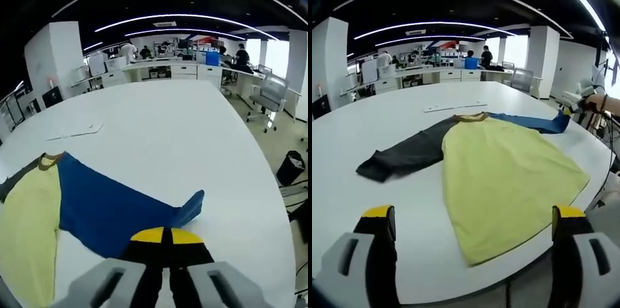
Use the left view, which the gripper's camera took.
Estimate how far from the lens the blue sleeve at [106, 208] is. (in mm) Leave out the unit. 204
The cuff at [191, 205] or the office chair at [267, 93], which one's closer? cuff
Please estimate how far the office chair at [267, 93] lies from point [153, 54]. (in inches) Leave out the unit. 179
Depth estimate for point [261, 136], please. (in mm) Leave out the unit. 1492
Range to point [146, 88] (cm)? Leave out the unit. 71
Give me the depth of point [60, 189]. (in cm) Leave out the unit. 25
